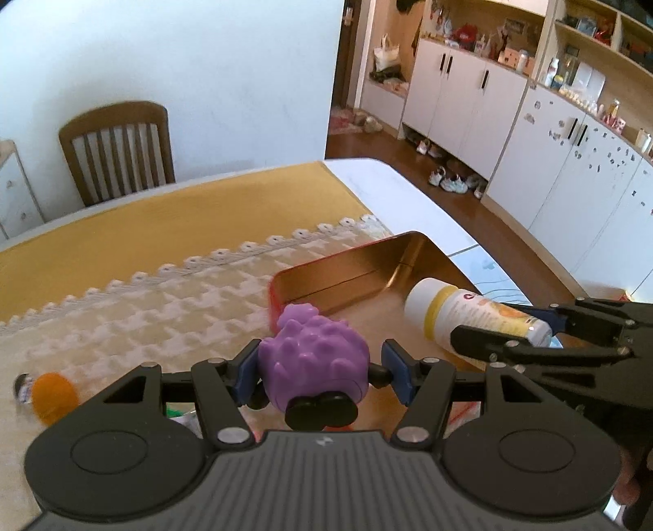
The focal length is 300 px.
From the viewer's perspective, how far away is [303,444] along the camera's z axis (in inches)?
2.24

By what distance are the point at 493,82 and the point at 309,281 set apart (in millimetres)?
2020

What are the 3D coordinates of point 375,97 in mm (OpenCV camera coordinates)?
(484, -1645, 2521)

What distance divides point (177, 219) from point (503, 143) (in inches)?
77.61

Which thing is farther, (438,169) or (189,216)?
(438,169)

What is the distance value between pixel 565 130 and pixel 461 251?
1580 mm

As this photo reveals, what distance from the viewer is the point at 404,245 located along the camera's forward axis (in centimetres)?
33.3

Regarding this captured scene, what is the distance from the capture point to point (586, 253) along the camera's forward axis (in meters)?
1.291

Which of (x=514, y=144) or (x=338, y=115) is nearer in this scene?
(x=514, y=144)

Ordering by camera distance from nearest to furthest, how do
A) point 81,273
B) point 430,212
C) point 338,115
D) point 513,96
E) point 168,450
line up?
point 168,450, point 81,273, point 430,212, point 513,96, point 338,115

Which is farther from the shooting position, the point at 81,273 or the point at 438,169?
the point at 438,169

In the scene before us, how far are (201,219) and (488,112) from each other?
1994 mm

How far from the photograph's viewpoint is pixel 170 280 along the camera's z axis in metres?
0.320

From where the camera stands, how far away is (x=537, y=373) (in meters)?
0.100

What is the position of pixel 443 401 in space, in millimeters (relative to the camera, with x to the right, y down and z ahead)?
(32, 35, 73)

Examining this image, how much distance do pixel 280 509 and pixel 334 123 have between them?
2867 millimetres

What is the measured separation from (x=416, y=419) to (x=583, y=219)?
75.31 inches

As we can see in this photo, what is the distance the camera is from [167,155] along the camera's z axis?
81.4 cm

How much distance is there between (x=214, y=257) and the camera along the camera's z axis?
348mm

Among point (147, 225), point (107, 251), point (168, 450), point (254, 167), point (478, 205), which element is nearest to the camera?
point (168, 450)

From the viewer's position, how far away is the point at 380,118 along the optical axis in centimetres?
257.8

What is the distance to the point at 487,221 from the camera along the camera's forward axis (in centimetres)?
179.7

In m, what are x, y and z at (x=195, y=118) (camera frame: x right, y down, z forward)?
(-0.466, -0.560, 0.941)
